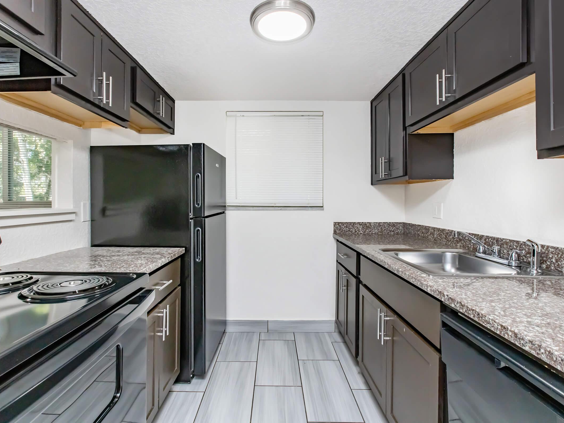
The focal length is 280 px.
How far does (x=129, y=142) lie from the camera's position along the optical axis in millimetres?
2691

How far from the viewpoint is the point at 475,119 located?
1746 millimetres

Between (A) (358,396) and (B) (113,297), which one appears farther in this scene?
(A) (358,396)

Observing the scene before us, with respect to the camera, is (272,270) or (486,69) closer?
(486,69)

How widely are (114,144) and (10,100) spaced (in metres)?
1.10

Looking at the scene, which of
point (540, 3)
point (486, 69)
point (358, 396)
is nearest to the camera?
point (540, 3)

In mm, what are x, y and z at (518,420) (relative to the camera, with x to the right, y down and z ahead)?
(563, 498, 671)

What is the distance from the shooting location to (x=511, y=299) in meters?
0.90

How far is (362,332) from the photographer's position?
77.0 inches

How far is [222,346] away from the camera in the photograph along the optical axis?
2.52 metres

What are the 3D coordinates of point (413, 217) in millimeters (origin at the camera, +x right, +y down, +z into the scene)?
(1243, 58, 2666)

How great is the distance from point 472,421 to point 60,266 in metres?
1.82

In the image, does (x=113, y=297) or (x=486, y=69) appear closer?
(x=113, y=297)

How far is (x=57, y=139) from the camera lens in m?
1.92

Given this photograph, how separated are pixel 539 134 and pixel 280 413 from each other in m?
1.88

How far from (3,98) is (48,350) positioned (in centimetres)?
140

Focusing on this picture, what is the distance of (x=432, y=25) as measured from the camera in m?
1.60

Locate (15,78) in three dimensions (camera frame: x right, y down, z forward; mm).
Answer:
(-987, -492, 1063)

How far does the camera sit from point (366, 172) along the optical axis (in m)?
2.87

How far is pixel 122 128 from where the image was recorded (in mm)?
2649

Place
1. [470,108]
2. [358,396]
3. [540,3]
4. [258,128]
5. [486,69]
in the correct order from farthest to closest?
[258,128] > [358,396] > [470,108] > [486,69] > [540,3]

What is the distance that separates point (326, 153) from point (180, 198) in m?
1.54

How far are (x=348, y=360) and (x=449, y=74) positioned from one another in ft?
6.95
